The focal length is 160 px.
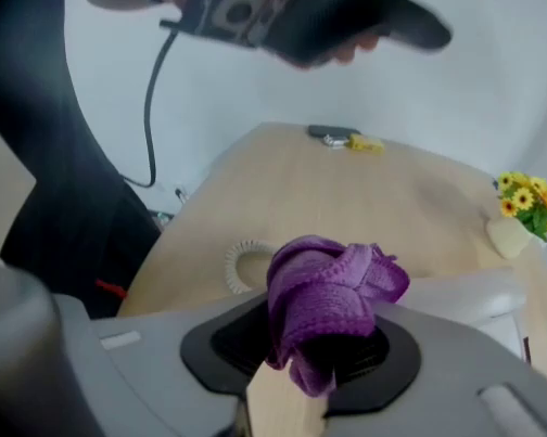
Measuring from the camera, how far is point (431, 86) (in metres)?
0.267

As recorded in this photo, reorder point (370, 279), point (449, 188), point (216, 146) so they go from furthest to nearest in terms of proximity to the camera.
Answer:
point (216, 146), point (449, 188), point (370, 279)

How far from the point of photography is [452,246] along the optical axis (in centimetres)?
17.4

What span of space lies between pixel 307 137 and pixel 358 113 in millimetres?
201

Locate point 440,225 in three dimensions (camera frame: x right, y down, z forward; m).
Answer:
(0.299, 0.015, 0.205)

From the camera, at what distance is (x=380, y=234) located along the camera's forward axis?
0.686 ft

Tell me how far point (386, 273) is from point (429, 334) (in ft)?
0.199

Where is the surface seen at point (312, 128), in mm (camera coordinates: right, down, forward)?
(114, -286, 465)

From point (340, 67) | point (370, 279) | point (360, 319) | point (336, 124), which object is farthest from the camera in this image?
point (336, 124)

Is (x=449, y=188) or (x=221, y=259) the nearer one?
(x=221, y=259)

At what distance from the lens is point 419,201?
0.814ft

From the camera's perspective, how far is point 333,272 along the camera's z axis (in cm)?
7.8

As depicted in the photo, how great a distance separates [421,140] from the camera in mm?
402

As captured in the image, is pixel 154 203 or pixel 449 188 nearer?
pixel 449 188

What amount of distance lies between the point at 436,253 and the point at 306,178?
0.868ft

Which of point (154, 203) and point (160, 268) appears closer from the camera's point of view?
point (160, 268)

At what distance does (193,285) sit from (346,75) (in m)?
0.615

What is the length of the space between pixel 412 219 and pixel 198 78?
77.6cm

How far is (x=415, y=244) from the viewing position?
190 mm

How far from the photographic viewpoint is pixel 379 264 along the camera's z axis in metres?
0.096

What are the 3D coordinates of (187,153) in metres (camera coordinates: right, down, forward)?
(-0.413, -0.299, 0.718)

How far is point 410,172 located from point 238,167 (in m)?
0.420

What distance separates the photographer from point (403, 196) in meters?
0.259
